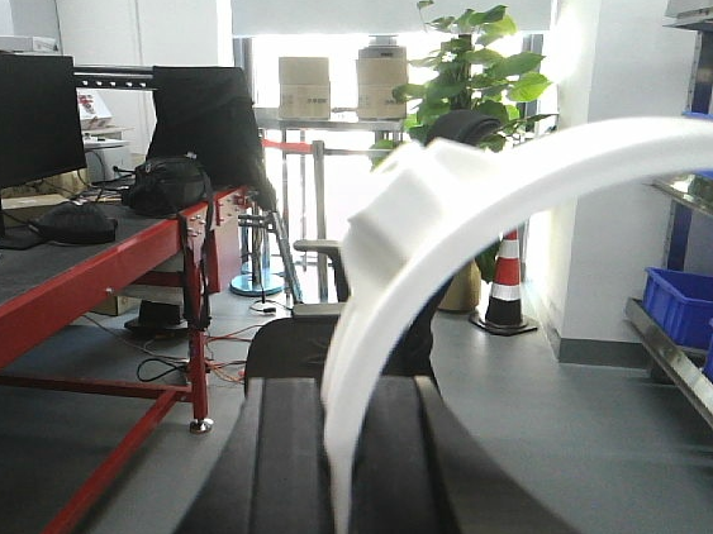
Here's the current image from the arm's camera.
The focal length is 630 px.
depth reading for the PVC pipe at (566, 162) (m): 0.08
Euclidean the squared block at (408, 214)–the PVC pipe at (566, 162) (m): 0.02
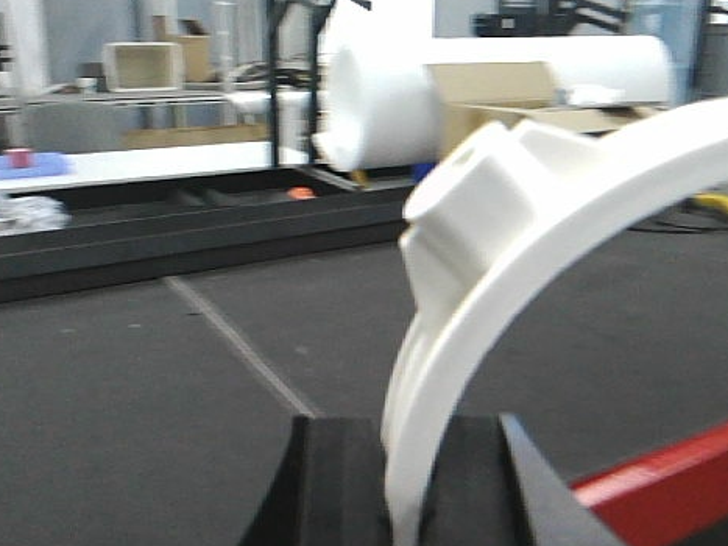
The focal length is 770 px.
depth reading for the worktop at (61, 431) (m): 0.89
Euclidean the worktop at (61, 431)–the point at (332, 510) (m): 0.87
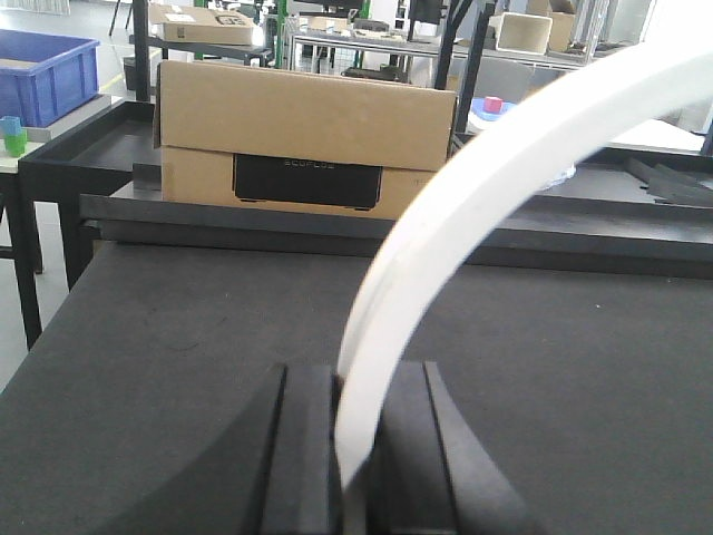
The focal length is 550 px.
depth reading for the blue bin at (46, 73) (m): 1.33
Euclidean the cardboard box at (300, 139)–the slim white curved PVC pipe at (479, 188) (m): 0.81
